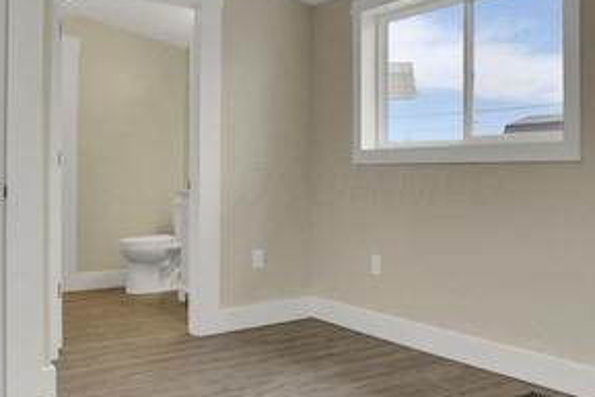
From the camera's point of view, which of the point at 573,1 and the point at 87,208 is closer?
the point at 573,1

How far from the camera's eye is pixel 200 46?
13.4 ft

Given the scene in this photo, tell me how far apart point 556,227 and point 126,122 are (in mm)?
4407

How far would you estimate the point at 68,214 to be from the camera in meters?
5.94

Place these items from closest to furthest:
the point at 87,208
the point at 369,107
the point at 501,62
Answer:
the point at 501,62, the point at 369,107, the point at 87,208

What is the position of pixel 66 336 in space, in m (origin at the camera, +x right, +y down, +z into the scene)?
(-1.42, 0.86, 4.23)

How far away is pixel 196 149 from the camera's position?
4123 millimetres

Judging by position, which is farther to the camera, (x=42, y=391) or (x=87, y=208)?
(x=87, y=208)

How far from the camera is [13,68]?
2.92 metres

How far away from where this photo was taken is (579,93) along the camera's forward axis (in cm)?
286

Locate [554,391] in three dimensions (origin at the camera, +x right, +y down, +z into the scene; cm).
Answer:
(123, 92, 294)

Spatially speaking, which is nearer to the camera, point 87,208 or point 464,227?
point 464,227

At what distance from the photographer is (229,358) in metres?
3.60

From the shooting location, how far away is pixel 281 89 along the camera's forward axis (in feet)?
14.7

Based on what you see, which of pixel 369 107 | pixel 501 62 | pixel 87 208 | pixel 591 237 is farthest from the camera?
pixel 87 208

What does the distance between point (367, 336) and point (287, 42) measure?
209cm

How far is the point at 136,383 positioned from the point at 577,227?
2240mm

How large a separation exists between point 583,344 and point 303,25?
2.87 metres

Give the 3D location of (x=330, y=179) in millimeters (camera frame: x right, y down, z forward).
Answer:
(249, -133, 4479)

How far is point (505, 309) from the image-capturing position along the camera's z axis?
324cm

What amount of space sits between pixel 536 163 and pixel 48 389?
8.25 feet

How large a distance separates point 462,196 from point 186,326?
2075 millimetres

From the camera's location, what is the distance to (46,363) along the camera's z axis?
3.06 m
